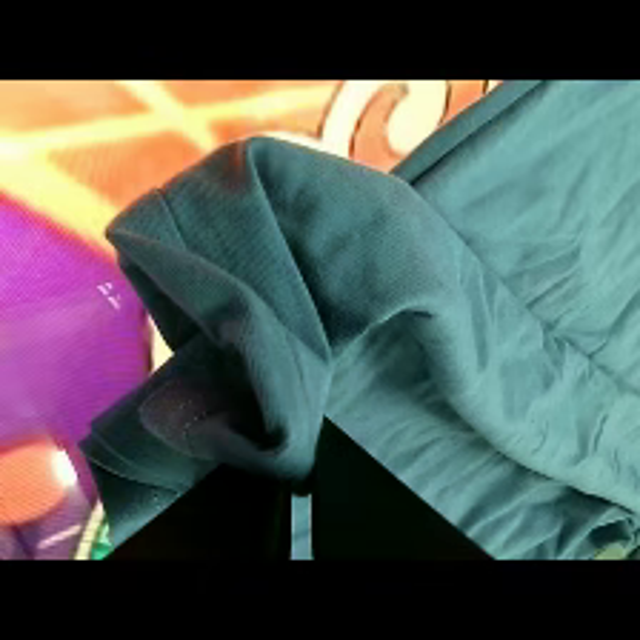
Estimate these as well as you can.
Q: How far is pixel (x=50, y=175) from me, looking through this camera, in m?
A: 0.18 meters from the camera.
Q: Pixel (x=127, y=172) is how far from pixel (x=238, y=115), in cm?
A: About 4 centimeters.
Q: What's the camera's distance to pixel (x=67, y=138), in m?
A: 0.18 meters from the camera.
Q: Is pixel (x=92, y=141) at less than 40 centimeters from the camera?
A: Yes.
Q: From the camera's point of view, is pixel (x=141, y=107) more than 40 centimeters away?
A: No.
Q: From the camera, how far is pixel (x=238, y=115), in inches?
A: 8 inches.
